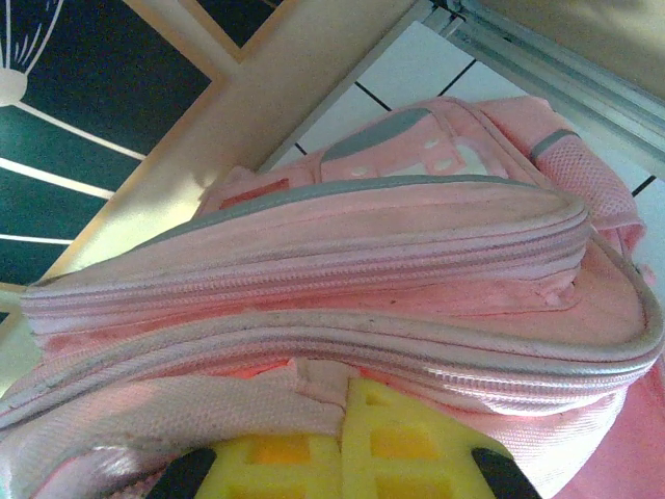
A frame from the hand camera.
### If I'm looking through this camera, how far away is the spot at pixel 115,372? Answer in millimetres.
92 mm.

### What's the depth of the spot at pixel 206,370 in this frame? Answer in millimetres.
90 mm.

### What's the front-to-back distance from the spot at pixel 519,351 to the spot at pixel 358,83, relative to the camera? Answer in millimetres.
377 mm.

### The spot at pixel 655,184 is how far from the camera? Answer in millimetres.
329 mm.

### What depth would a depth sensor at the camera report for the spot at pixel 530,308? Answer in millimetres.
123 mm.

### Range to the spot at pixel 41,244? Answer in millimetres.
430 mm.

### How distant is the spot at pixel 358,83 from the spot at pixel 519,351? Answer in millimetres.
438 mm.

